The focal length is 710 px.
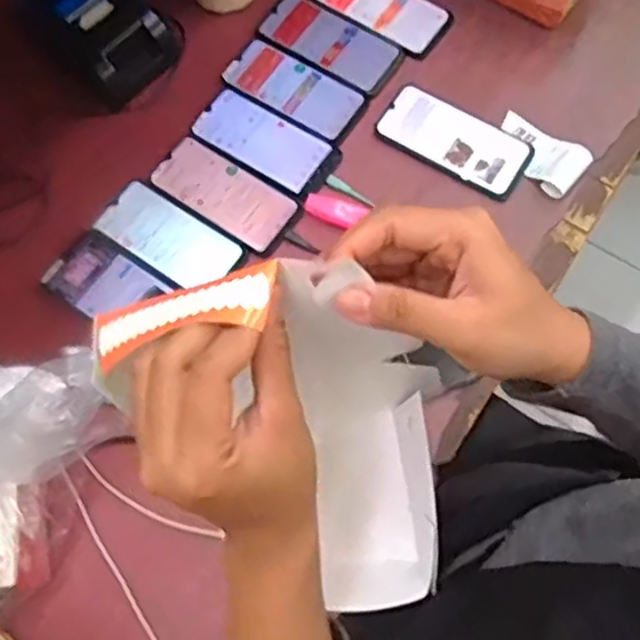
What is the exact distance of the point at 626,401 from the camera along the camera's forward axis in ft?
1.149

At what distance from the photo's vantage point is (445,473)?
0.667m

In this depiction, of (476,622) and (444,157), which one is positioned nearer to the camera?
(476,622)

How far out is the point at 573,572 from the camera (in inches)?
11.98

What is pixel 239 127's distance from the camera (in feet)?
2.624

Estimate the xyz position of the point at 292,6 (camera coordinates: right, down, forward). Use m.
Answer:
(-0.034, -0.379, 0.846)

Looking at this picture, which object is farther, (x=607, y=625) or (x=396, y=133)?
(x=396, y=133)

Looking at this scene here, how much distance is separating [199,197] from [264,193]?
71mm

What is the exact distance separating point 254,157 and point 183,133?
0.294ft

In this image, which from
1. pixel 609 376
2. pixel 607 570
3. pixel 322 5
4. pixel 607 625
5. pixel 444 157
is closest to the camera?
pixel 607 625

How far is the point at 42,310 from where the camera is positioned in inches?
30.23

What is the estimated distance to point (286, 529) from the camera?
1.103 ft

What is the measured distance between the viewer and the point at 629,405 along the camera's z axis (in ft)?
1.151

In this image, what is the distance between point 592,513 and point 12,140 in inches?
27.96

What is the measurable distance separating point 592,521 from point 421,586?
0.099 metres

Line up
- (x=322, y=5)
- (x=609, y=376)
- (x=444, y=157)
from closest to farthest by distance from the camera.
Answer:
(x=609, y=376), (x=444, y=157), (x=322, y=5)

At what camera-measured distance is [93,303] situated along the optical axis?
733mm

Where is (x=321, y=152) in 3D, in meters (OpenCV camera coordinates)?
(0.002, -0.185, 0.779)

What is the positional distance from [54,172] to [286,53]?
0.981 ft

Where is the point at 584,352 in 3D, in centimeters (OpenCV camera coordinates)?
(12.7, 1.5, 34.2)

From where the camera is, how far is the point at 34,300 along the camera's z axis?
2.518 ft

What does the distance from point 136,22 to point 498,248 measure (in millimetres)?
618

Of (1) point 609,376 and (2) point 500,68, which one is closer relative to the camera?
(1) point 609,376
